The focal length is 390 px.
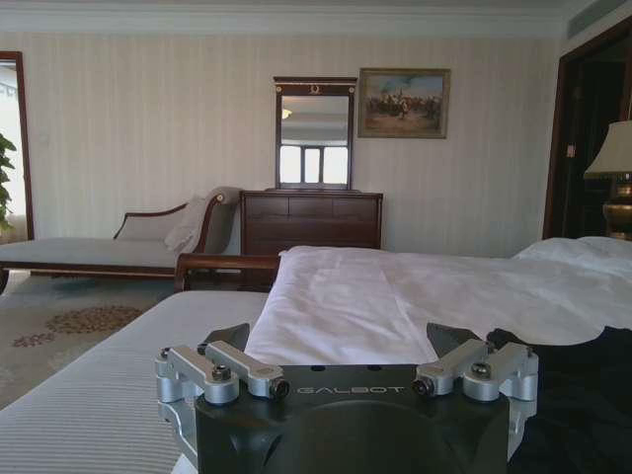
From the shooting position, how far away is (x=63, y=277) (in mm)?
3602

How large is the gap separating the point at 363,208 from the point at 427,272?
6.423ft

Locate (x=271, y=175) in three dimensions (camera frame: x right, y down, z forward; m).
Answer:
(-0.424, -0.620, 3.592)

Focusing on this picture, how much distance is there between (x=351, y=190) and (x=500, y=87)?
1615mm

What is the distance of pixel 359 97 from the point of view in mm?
3470

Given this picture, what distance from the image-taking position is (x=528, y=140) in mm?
3483

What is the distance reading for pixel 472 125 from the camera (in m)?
3.485

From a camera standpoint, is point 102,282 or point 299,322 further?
point 102,282

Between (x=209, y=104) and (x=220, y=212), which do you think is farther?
(x=209, y=104)

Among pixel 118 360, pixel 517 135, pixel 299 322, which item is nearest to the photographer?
pixel 299 322

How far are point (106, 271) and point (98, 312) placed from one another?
1.480ft

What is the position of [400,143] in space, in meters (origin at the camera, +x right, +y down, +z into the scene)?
(0.756, -0.897, 3.524)

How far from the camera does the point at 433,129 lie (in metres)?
3.494

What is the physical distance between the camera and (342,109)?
3464 millimetres

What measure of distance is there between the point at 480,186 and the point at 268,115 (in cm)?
204.1

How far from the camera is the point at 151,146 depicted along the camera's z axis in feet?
11.763

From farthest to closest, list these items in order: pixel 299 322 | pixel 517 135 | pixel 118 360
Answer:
pixel 517 135 > pixel 118 360 > pixel 299 322

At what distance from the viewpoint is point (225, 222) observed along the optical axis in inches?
127.13

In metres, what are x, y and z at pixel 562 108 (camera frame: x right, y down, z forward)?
(2.100, -1.151, 3.300)

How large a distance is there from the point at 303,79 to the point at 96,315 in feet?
8.195

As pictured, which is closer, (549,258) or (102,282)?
(549,258)

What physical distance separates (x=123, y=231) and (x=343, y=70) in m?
2.472

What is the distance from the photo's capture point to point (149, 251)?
120.84 inches
